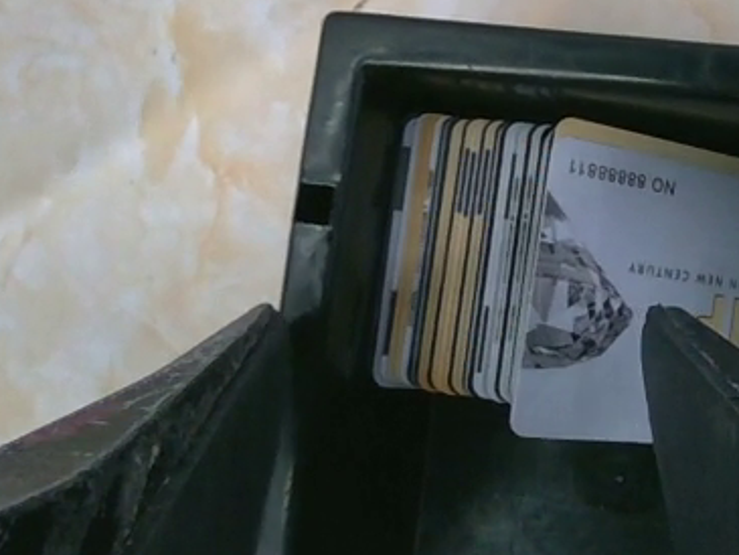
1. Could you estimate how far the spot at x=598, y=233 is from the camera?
156 millimeters.
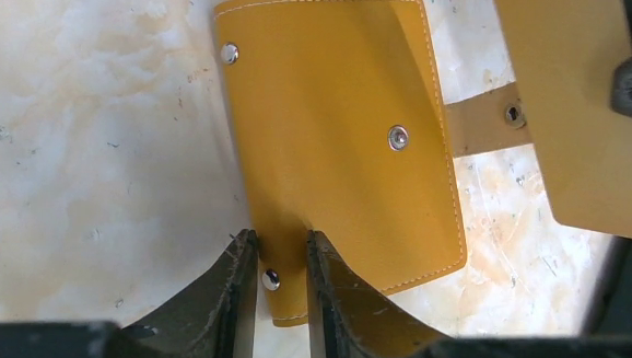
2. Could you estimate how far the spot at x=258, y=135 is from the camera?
147 millimeters.
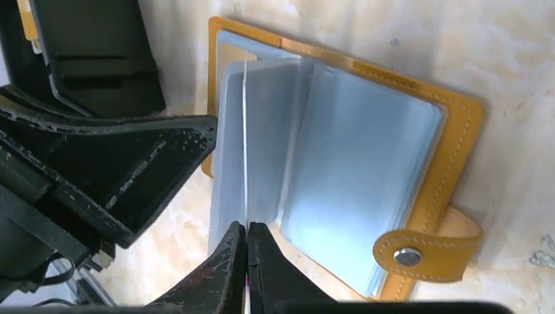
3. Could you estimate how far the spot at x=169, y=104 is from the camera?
305 millimeters.
